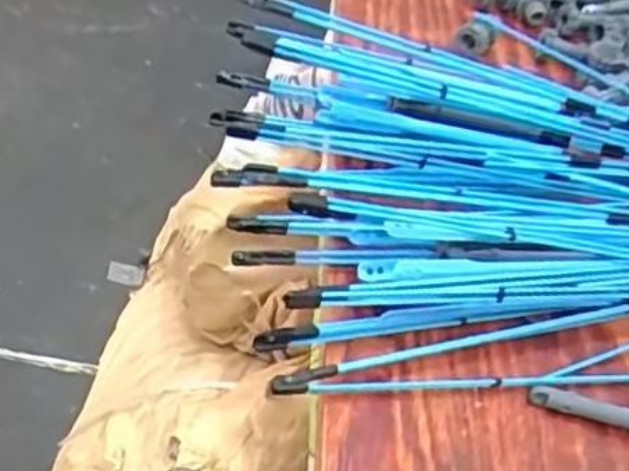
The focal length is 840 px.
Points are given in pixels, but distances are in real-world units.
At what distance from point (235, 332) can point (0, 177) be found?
0.81m

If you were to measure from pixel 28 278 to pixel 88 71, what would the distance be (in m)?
0.59

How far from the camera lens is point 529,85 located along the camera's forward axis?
0.56m

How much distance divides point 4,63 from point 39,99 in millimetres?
120

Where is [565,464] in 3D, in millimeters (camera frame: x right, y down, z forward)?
(124, 116, 432)

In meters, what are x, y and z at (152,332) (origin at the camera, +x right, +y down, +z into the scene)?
(-0.211, 0.126, 1.061)

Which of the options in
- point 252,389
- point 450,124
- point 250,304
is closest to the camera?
point 450,124

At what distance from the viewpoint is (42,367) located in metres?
1.25

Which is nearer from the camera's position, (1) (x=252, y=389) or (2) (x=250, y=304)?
(1) (x=252, y=389)

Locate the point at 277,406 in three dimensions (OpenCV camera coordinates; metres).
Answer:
(-0.032, 0.144, 0.698)

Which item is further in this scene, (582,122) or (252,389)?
(252,389)

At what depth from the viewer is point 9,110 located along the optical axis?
165.1 centimetres

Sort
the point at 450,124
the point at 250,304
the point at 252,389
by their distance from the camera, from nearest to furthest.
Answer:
the point at 450,124 → the point at 252,389 → the point at 250,304

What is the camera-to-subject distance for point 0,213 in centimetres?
144.5

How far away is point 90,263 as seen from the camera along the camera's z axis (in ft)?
4.67

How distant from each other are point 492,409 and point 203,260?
0.49 metres

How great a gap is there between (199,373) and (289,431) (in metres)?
0.25

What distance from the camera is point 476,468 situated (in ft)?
1.36

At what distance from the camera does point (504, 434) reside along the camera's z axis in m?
0.44

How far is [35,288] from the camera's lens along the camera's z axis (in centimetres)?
135.6

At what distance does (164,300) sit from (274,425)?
512 millimetres

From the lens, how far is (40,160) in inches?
62.87
